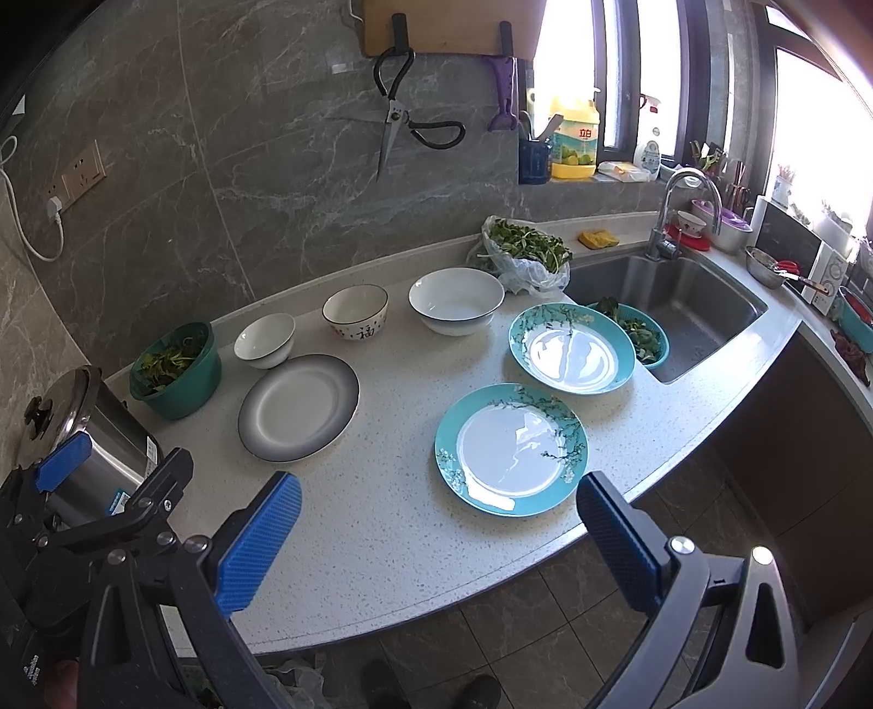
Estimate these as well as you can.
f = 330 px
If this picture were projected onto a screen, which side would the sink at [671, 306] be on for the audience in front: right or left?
right
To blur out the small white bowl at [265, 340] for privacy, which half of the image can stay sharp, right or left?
right
